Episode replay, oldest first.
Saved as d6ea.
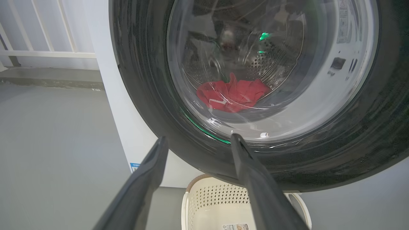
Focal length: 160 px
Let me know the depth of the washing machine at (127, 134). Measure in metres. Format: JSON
{"estimate_m": 0.380}
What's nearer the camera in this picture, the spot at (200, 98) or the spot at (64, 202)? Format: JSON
{"estimate": "spot at (200, 98)"}
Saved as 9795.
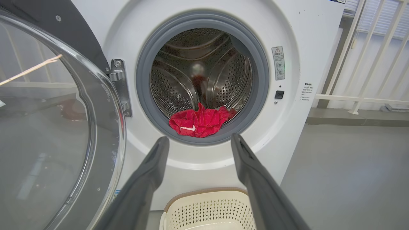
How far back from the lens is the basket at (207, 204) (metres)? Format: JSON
{"estimate_m": 0.482}
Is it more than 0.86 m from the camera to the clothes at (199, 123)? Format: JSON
{"estimate": false}
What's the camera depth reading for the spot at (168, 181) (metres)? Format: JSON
{"estimate_m": 0.458}
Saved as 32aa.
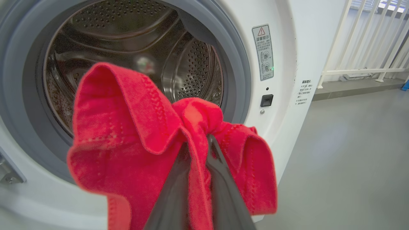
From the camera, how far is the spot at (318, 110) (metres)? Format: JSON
{"estimate_m": 1.081}
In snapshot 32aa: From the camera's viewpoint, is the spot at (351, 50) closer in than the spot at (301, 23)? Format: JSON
{"estimate": false}
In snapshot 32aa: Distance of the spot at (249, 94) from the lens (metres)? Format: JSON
{"estimate_m": 0.242}
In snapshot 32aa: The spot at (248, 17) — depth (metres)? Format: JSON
{"estimate_m": 0.185}
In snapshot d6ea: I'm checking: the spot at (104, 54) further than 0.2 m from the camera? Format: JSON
{"estimate": true}
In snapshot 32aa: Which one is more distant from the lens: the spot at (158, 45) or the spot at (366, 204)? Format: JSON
{"estimate": "spot at (366, 204)"}
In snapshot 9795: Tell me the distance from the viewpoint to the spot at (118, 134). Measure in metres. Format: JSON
{"estimate_m": 0.228}
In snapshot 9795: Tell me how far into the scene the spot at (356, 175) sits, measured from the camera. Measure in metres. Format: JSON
{"estimate_m": 0.755}
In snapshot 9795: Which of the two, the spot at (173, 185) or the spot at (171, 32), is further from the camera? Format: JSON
{"estimate": "spot at (173, 185)"}
